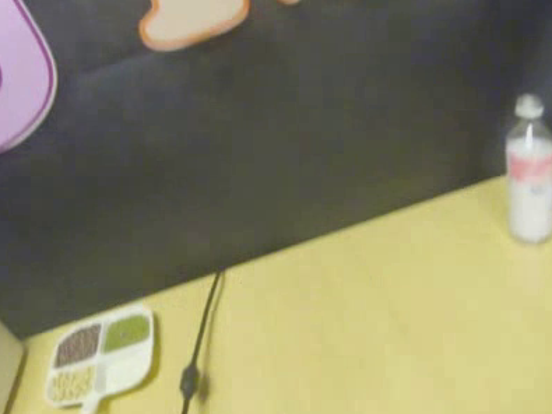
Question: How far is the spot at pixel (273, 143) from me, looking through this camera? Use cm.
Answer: 48.9 centimetres from the camera.

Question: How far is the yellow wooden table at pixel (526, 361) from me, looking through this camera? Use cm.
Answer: 30.5 centimetres from the camera.

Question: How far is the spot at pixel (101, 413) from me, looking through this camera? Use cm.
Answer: 37.0 centimetres from the camera.

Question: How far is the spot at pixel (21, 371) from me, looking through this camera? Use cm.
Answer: 45.9 centimetres from the camera.

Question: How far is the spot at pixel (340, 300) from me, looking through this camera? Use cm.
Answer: 43.4 centimetres from the camera.

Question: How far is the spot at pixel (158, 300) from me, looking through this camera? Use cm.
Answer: 51.6 centimetres from the camera.

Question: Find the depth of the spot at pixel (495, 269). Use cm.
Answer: I'd say 41.2 centimetres.

